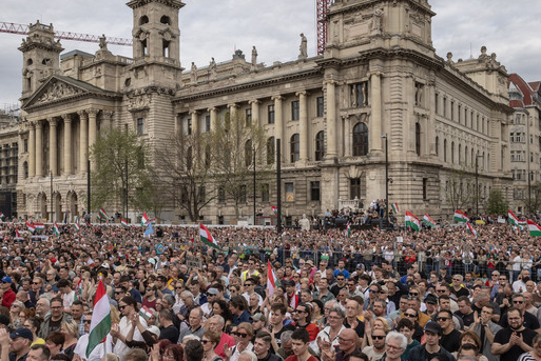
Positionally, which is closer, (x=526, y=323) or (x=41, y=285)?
(x=526, y=323)

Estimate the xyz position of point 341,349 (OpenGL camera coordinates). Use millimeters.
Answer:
(871, -2132, -7839)

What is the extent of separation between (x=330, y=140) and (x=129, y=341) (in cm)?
4656

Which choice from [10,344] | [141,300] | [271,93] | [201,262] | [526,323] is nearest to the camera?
[10,344]

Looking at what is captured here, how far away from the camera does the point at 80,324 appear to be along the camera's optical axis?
9.95 metres

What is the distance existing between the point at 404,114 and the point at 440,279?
38.4m

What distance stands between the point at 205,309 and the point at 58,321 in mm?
2543

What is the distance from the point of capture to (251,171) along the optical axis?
5735 cm

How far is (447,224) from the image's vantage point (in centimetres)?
5322

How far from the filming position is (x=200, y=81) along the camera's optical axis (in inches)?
2749

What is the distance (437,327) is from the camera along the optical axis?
7611mm

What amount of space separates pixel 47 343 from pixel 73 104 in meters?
69.1

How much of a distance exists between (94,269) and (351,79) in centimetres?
4031

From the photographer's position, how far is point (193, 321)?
923 centimetres

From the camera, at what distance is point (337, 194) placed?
176 ft

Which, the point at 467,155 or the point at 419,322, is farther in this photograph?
the point at 467,155

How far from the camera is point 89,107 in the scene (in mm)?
70505

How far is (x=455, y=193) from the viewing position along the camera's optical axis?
197 ft

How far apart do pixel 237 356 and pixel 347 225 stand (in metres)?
34.1

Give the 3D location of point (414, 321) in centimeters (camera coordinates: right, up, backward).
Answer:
(225, -223, -992)

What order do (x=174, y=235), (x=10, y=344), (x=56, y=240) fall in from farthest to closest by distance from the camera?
(x=174, y=235), (x=56, y=240), (x=10, y=344)

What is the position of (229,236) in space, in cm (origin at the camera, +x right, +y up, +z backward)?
(-211, -281, -3112)

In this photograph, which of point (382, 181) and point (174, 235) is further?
point (382, 181)
